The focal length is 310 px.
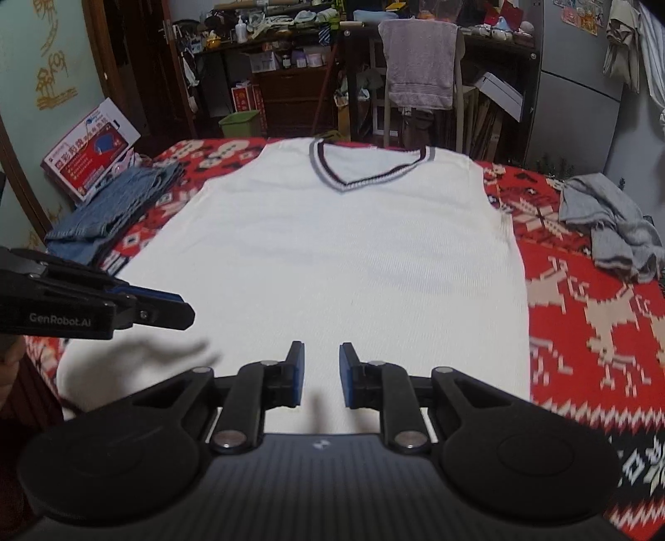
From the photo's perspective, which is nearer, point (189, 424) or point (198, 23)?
point (189, 424)

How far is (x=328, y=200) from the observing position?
0.382 metres

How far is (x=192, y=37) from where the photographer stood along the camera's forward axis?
1577 millimetres

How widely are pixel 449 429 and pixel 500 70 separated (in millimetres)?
1782

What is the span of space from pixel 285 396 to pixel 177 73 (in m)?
2.269

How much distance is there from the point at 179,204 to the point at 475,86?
1.445 meters

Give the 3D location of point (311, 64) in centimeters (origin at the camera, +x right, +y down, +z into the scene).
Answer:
(-5.5, -123.2, 151.5)

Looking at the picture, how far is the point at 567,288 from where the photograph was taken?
25.3cm

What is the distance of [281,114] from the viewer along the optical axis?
1786mm

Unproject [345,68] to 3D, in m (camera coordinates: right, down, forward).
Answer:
(0.138, -1.181, 1.486)

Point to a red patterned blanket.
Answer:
[590,316]

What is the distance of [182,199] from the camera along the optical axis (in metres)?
0.448

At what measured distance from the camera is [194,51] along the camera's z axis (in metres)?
1.615

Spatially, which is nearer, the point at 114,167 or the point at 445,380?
the point at 445,380

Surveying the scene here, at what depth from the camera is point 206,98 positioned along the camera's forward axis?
2205 mm

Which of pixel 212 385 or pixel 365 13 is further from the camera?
pixel 365 13

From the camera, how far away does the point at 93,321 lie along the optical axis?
0.125 m

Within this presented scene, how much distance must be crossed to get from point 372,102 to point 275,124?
25.41 inches
